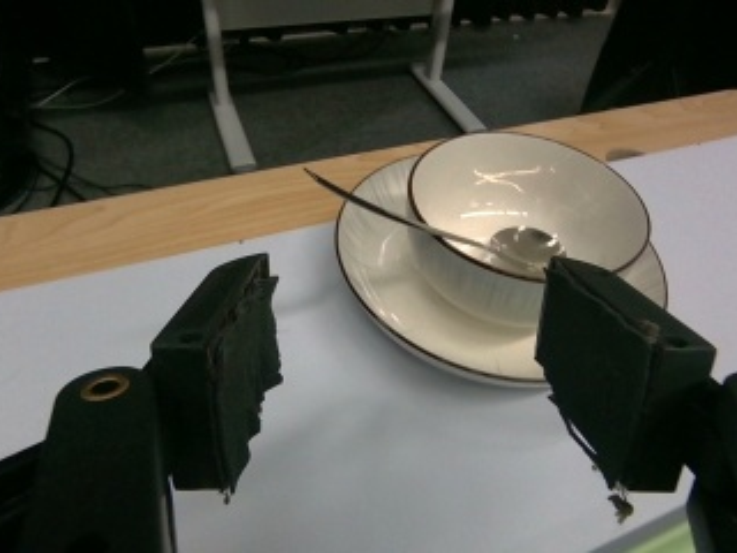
the spot at pixel (376, 438) distance from the spot at pixel (652, 388) (centimetres) = 17
the spot at pixel (655, 56) z-depth (centimetres) = 133
the spot at pixel (376, 438) camera range (centimetres) = 23
